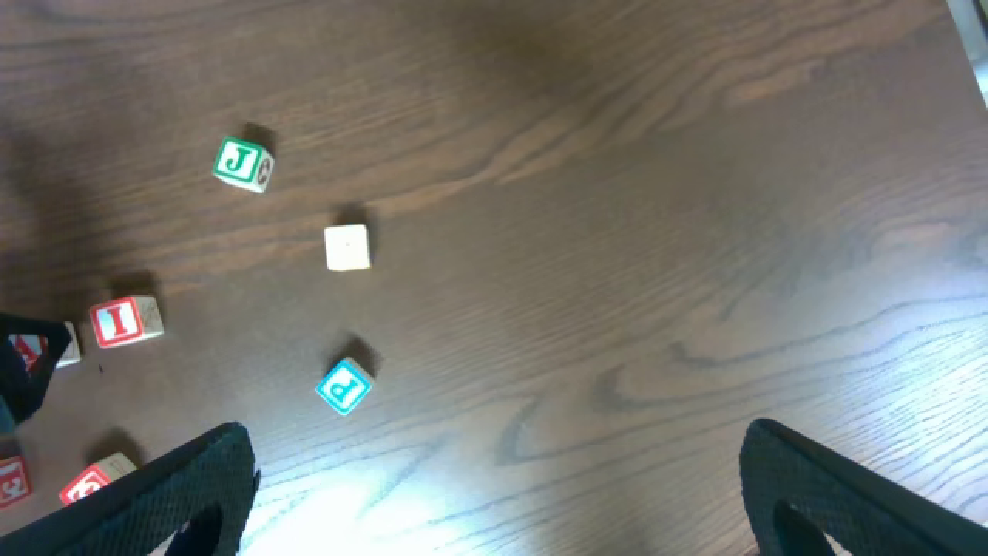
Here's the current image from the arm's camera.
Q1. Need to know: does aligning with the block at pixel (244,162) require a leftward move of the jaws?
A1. Yes

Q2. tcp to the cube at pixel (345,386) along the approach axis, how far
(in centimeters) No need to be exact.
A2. 23 cm

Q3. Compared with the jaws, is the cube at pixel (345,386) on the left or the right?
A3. Left

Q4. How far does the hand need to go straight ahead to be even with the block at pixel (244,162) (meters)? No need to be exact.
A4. 0.30 m

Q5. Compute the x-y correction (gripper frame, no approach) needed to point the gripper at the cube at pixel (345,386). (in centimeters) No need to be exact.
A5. Left: 11 cm; down: 16 cm

